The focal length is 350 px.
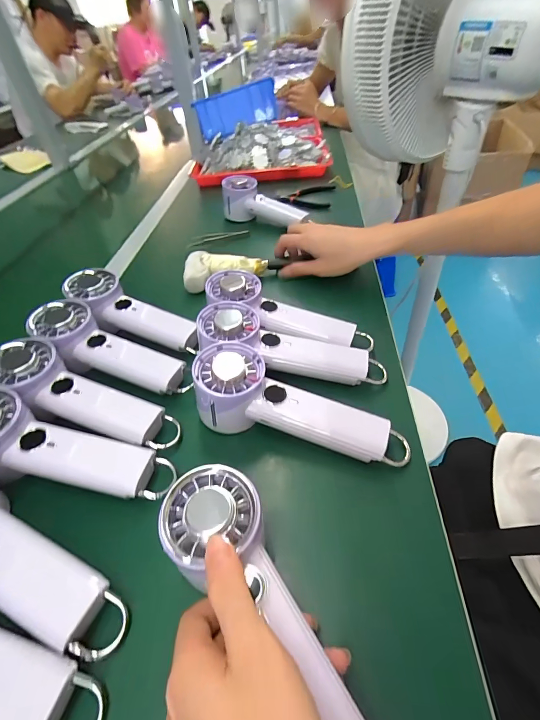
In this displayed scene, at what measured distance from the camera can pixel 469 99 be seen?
21.04 inches

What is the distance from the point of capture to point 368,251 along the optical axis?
1.445 ft

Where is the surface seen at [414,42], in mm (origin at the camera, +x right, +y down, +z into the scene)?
(203, -445, 486)

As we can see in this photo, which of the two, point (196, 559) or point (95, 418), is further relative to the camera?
point (95, 418)

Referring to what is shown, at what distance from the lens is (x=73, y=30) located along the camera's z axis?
65.46 inches

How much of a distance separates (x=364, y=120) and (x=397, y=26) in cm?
11.2

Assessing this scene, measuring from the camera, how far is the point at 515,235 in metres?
0.402

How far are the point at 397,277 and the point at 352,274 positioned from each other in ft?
1.005

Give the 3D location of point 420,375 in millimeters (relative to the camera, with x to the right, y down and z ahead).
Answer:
(581, 60, 1340)

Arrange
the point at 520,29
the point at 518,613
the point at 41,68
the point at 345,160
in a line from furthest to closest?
the point at 41,68 > the point at 345,160 > the point at 520,29 > the point at 518,613

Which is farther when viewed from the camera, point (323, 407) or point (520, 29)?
point (520, 29)

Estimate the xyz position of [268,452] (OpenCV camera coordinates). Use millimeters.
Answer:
(-1, 86, 322)

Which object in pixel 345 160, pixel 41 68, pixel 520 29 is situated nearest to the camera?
pixel 520 29

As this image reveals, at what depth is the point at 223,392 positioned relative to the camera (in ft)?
0.962

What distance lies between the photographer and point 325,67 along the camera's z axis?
4.389 ft

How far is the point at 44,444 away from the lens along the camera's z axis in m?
0.287

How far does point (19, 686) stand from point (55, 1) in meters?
2.612

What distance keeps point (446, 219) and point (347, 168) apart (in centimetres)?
106.9

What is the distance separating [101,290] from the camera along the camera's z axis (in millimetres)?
416

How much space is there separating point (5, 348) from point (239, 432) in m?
0.241

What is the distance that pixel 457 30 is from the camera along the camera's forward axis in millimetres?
489

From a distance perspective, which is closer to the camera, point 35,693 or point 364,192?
point 35,693

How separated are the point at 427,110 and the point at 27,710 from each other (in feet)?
2.640
